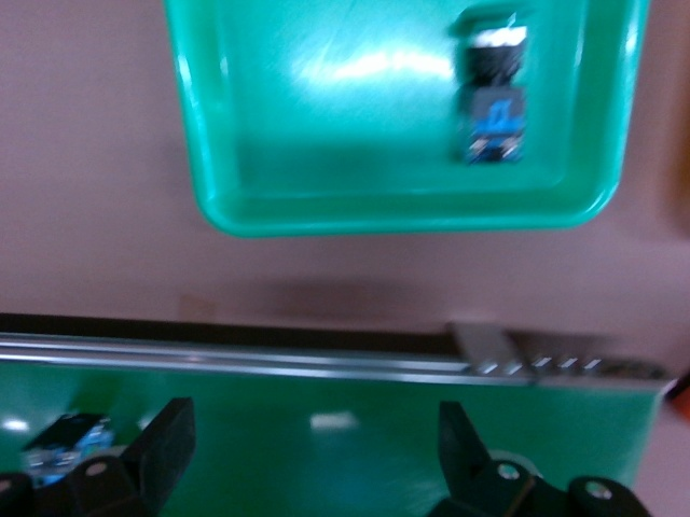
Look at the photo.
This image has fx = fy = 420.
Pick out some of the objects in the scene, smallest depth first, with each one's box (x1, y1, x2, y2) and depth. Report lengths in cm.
1. green plastic tray: [165, 0, 649, 237], 26.0 cm
2. green board: [0, 364, 659, 517], 26.1 cm

